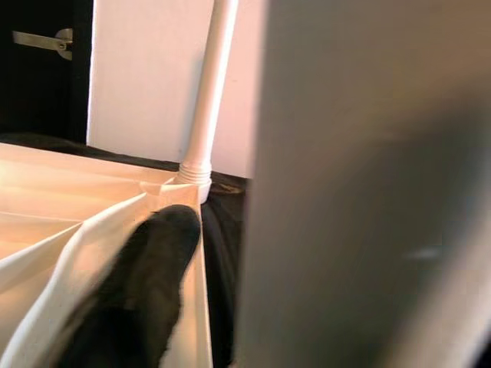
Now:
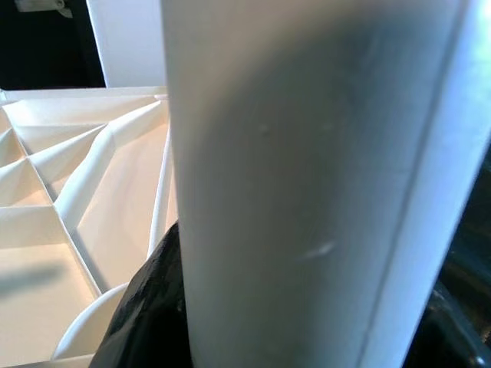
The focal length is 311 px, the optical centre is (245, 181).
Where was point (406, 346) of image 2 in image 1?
out of view
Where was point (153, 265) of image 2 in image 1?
on the gripper
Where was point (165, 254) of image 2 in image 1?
on the gripper
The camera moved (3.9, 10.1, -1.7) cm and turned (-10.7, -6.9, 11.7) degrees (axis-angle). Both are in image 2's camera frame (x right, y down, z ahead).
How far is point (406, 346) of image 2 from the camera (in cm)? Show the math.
In image 1: out of view, so can't triangulate
Estimated depth ≈ 6.1 cm
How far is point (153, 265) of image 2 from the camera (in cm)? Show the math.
In image 1: it moves with the camera, so can't triangulate
Estimated depth ≈ 6.5 cm
